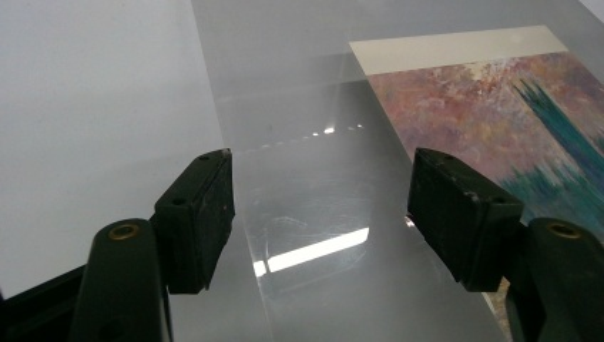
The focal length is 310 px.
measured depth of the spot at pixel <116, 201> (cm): 12.7
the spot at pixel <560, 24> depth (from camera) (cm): 23.4
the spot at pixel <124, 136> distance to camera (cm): 13.6
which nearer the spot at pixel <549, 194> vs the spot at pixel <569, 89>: spot at pixel <549, 194>
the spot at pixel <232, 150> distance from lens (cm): 14.5
